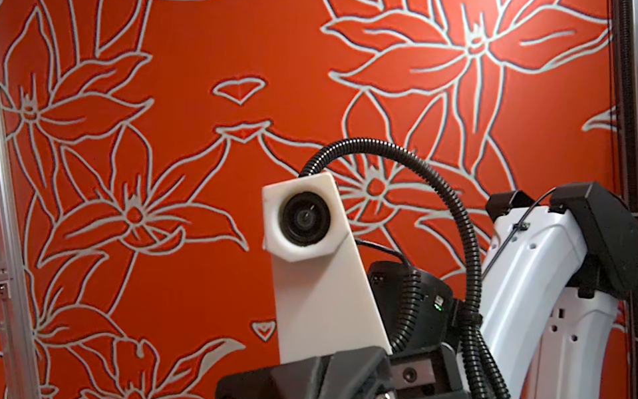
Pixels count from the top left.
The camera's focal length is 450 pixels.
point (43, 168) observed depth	80.3 cm
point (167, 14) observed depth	77.7 cm
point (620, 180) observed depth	67.9 cm
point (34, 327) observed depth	79.8 cm
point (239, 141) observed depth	75.4 cm
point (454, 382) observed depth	17.4 cm
